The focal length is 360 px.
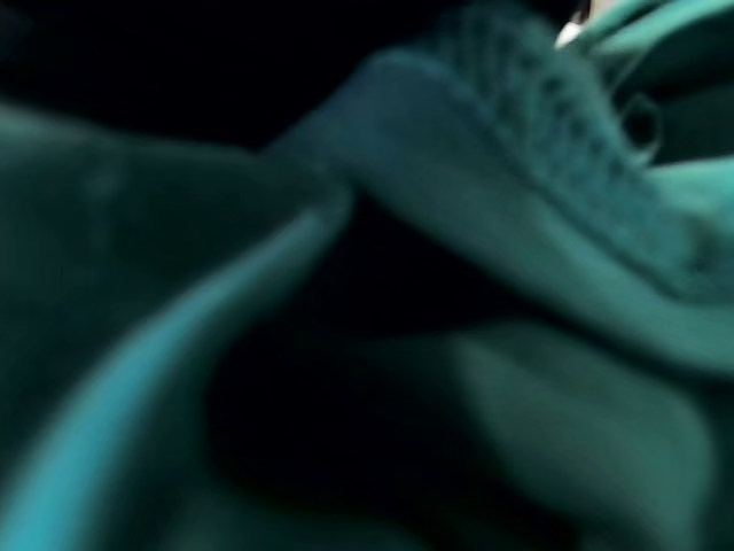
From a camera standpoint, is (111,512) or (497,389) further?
(497,389)

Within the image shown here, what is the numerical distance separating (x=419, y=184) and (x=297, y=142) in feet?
0.093

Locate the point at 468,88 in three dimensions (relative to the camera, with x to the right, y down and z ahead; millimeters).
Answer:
(25, -43, 75)

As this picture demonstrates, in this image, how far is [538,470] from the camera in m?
0.069

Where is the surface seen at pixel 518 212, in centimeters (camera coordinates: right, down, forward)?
(3.7, -1.8, 7.8)

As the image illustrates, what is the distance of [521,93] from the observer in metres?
0.077

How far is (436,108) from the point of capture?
0.075m

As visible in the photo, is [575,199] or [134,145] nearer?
[134,145]

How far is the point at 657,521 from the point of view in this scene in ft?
0.212

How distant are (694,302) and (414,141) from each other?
0.070 metres

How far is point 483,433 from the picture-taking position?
7.1 cm

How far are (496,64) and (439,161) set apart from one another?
23 mm

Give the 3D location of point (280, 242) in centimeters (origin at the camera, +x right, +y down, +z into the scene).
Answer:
(-1.2, -0.9, 6.2)

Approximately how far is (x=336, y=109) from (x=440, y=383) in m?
0.062

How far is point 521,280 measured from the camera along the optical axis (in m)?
0.079

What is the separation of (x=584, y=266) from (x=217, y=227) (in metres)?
0.077

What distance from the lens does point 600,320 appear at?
3.08 inches

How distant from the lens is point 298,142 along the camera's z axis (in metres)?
0.078

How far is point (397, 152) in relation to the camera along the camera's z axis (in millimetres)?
77
